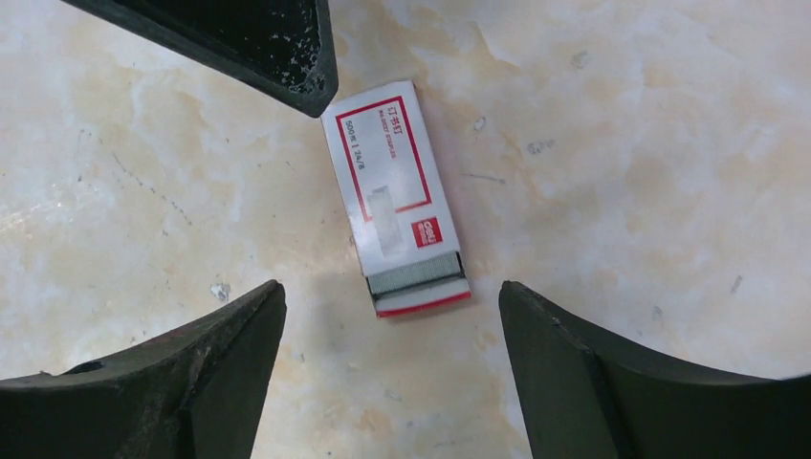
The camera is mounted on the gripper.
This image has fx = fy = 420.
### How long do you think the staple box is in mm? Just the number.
86

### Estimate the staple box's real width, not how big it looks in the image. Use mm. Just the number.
37

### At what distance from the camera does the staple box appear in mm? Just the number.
158

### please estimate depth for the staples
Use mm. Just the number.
159

